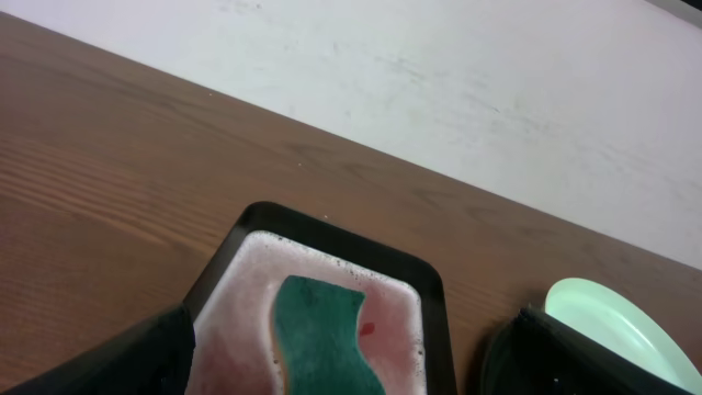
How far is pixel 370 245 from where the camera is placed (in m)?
0.330

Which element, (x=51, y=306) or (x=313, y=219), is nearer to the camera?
(x=51, y=306)

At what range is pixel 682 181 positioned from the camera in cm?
66.9

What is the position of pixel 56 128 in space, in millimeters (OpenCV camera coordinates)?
(-298, -70, 353)

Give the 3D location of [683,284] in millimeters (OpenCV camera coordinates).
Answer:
(624, 163, 665)

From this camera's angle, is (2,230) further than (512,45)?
No

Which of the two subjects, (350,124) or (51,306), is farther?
(350,124)

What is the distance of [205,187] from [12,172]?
0.492ft

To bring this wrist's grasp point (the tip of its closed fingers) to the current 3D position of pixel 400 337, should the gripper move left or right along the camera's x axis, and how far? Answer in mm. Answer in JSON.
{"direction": "right", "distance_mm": 40}

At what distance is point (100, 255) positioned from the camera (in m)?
0.260

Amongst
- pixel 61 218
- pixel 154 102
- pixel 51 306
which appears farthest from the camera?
pixel 154 102

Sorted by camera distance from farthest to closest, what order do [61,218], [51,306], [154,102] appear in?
[154,102], [61,218], [51,306]

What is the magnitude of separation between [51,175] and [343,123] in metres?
0.384

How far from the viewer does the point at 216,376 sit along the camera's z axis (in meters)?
0.217

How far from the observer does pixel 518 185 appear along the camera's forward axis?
2.167 feet

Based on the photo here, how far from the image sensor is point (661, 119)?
596mm

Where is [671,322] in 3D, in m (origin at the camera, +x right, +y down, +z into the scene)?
(0.475, 0.184, 0.526)

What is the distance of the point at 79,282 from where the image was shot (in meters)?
0.239

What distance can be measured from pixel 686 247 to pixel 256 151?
2.989 ft

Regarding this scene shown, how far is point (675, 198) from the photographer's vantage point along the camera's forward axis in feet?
2.265

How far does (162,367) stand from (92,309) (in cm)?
19.5

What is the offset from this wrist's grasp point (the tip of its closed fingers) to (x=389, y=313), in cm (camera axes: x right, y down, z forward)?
(3.2, 6.5, 21.1)

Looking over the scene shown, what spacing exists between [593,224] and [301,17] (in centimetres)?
68.0

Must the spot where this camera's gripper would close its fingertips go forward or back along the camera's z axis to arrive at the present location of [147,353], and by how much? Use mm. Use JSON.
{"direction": "back", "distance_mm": 21}

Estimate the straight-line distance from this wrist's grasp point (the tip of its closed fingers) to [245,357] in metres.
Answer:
0.169

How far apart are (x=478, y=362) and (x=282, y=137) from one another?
38.0 cm

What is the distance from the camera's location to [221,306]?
0.258 meters
